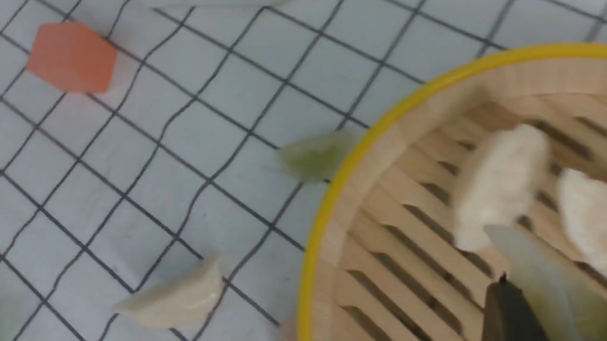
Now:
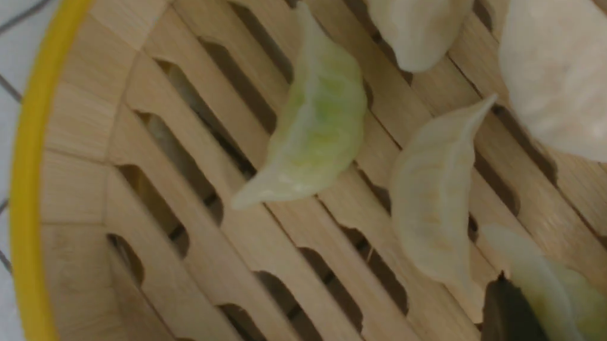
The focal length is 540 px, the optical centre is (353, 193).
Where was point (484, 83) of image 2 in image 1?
[566, 250]
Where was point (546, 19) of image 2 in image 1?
[591, 208]
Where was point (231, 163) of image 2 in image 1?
[408, 331]
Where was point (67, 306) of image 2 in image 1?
out of view
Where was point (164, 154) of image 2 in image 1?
[365, 332]
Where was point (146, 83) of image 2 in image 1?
[347, 289]
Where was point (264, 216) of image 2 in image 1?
out of view
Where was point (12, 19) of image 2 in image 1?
[249, 261]
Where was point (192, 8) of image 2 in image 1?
[367, 238]
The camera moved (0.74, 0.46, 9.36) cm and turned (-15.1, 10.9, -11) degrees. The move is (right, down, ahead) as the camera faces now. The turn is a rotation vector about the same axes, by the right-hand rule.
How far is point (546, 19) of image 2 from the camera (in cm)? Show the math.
Same point in image 1: (591, 208)
Lens distortion: small
Without the rotation = (591, 208) rotated by (15.1, -10.9, 11) degrees = (486, 102)
Parallax in y = 102 − 19 = 83 px
Pixels from centre = 102 − 193 = -91 px
Depth = (focal length × move down − pixels from centre × move ahead) ÷ parallax = (540 × 0.46 − (-91) × 9.36) ÷ 83 = (248.4 − (-851.76)) ÷ 83 = 1100.16 ÷ 83 = 13.3 cm
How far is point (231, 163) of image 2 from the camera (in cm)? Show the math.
Same point in image 1: (408, 331)
Lens distortion: small
Without the rotation = (408, 331) rotated by (15.1, -10.9, 11) degrees = (292, 184)
Parallax in x = 292 − 231 = 61 px
Pixels from centre = 292 − 353 = -61 px
Depth = (focal length × move right − pixels from centre × move ahead) ÷ parallax = (540 × 0.74 − (-61) × 9.36) ÷ 61 = (399.6 − (-570.96)) ÷ 61 = 970.56 ÷ 61 = 15.9 cm
